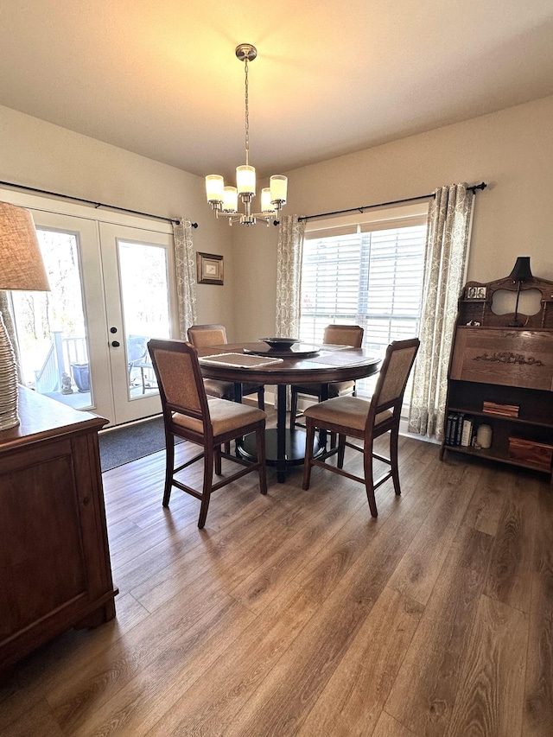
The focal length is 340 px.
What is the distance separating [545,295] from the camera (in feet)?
8.16

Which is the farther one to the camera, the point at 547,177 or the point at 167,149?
the point at 167,149

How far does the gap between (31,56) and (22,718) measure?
10.4 feet

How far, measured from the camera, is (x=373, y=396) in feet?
6.46

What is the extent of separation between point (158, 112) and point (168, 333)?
203 cm

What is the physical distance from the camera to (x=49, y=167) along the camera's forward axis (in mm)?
2828

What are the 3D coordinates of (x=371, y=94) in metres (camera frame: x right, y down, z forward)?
(0.68, -1.95, 2.44)

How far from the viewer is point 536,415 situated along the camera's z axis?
8.66 feet

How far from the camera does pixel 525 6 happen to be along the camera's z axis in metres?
1.72

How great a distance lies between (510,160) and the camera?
2637 millimetres

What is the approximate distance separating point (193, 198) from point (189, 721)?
4261 millimetres

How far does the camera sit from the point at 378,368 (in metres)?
2.24

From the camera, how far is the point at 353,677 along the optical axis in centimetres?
114

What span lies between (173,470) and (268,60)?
259 centimetres

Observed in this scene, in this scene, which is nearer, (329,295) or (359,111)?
(359,111)

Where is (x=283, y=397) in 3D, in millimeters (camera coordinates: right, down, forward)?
(51, 199, 2391)

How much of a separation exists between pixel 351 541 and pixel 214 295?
11.0ft

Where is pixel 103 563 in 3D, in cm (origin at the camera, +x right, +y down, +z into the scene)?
(-64, 73, 127)

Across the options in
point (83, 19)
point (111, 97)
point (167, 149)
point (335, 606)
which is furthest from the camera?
point (167, 149)

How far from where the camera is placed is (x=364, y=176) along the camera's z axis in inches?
131

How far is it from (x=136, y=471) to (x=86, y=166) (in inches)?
106

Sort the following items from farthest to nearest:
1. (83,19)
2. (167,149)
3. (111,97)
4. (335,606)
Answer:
1. (167,149)
2. (111,97)
3. (83,19)
4. (335,606)

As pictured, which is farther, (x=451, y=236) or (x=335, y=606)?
(x=451, y=236)
